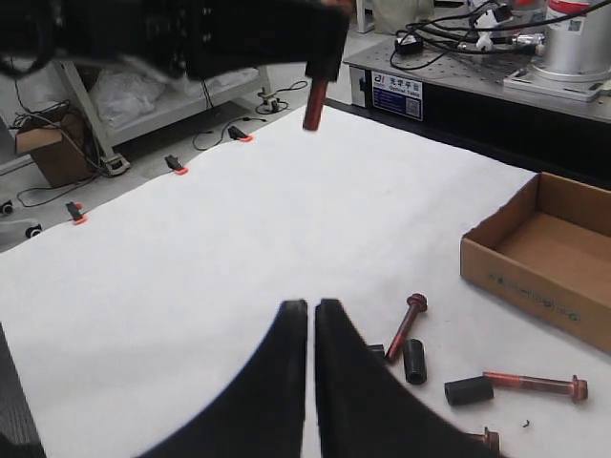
Tell me the distance from the camera to the point at (152,371). In cm, please. Digits only. -> 44.1
What is the distance between the camera and the white cloth located at (192,239), in cm? Digits only. -> 59.7
Which is the more distant of the point at (60,102) and the point at (138,245)? -> point at (60,102)
i need the depth for the point at (65,96)
In cm, please. Digits only. -> 224.3
Farther one, the point at (218,137) or the point at (241,141)? -> point at (218,137)
distance camera the point at (205,440)
In cm, please. Digits only. -> 6.5
What's the 3D distance the white cloth located at (192,239) to the point at (138,245), in cm? Digits only. -> 7.1
